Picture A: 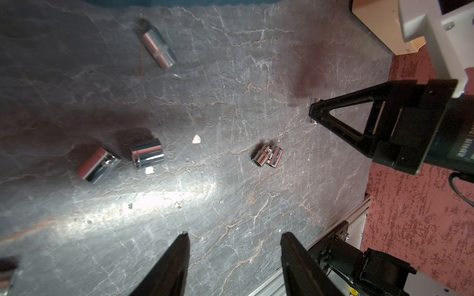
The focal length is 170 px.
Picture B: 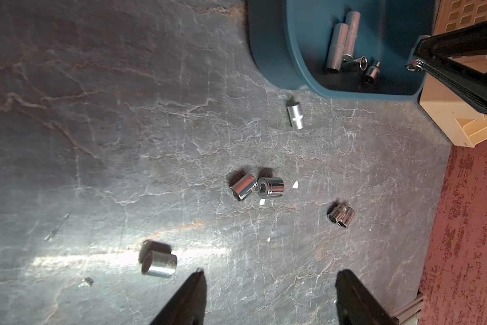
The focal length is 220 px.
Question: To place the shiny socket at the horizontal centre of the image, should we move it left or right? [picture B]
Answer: left

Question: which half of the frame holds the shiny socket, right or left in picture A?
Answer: left

